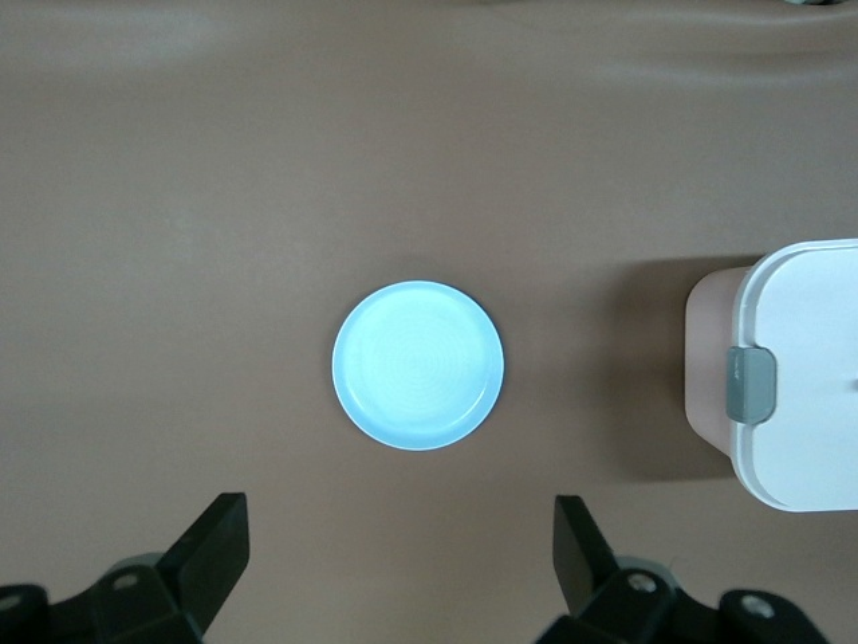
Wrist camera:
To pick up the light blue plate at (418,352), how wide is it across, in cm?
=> 18.6 centimetres
